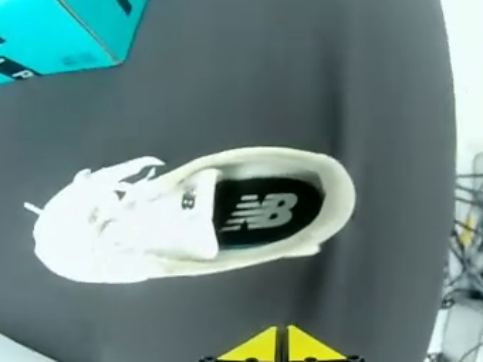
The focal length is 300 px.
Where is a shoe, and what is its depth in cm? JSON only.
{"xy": [183, 217], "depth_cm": 17.2}
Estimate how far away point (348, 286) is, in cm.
28.5
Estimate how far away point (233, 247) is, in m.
0.21
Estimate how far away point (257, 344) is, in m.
0.10
